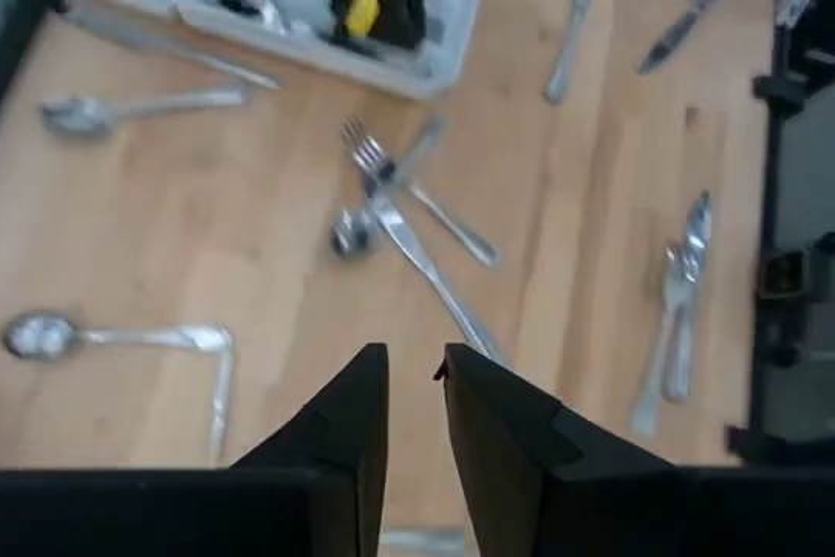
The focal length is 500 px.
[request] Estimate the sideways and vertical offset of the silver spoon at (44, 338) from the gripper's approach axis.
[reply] 10.5 inches left; 4.6 inches down
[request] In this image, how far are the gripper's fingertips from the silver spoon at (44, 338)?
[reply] 15.2 inches
